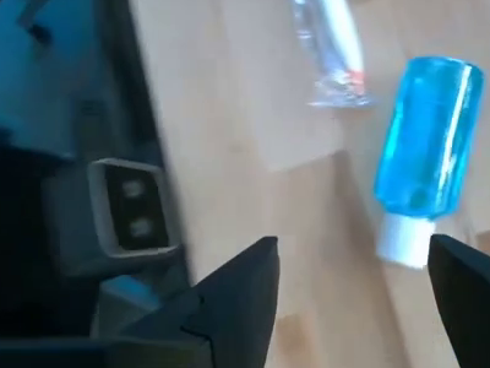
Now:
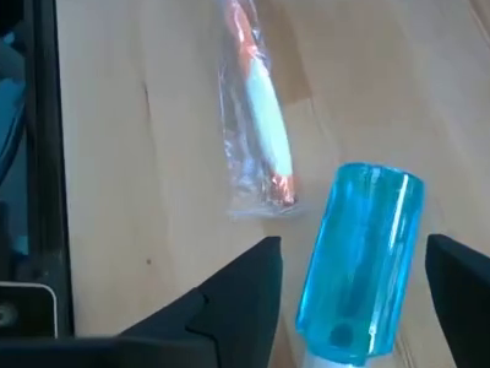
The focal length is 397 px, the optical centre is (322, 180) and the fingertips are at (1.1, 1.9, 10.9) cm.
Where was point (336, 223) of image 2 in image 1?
[408, 109]
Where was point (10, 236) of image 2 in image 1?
[111, 124]
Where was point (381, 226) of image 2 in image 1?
[447, 110]
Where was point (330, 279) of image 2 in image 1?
[405, 153]
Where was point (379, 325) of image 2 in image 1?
[444, 190]
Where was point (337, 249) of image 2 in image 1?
[410, 130]
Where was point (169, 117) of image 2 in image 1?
[245, 18]
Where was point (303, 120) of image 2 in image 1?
[370, 19]
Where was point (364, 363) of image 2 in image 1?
[433, 220]
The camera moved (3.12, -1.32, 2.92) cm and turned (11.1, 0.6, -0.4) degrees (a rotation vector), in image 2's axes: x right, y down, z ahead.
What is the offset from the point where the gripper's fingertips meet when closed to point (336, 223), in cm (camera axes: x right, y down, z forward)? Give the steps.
In image 1: (408, 109)
Lens distortion: small
With the camera's turn undone = (408, 109) rotated by (-11.1, -0.6, 0.4) degrees = (403, 187)
Disparity in x = 403 − 336 = 67 px
Pixels from centre = 403 − 322 = 81 px
Depth = (focal length × move right − pixels from centre × move ahead) ÷ disparity = (397 × 3.12 − 81 × 2.92) ÷ 67 = (1238.64 − 236.52) ÷ 67 = 1002.12 ÷ 67 = 15.0 cm
Right of the camera = (x − centre x) × depth ÷ focal length = (336 − 322) × 15.0 ÷ 397 = 0.5 cm
Down from the camera = (y − centre y) × depth ÷ focal length = (223 − 180) × 15.0 ÷ 397 = 1.6 cm
From the fingertips = (right, down, depth) − fingertips = (0.5, 1.6, 15.0) − (1.1, 1.9, 10.9) = (-0.6, -0.3, 4.1) cm
Would closing now pinch that exact spot? no
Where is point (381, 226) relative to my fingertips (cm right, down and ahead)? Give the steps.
In image 1: (447, 110)
Lens distortion: small
With the camera's turn undone = (447, 110) rotated by (-11.1, -0.6, 0.4) degrees = (441, 189)
Disparity in x = 441 − 381 = 60 px
Pixels from centre = 441 − 322 = 119 px
Depth = (focal length × move right − pixels from centre × move ahead) ÷ disparity = (397 × 3.12 − 119 × 2.92) ÷ 60 = (1238.64 − 347.48) ÷ 60 = 891.16 ÷ 60 = 14.9 cm
Right of the camera = (x − centre x) × depth ÷ focal length = (381 − 322) × 14.9 ÷ 397 = 2.2 cm
Down from the camera = (y − centre y) × depth ÷ focal length = (226 − 180) × 14.9 ÷ 397 = 1.7 cm
From the fingertips = (right, down, depth) − fingertips = (2.2, 1.7, 14.9) − (1.1, 1.9, 10.9) = (1.1, -0.2, 4.0) cm
Would closing now pinch that exact spot? no
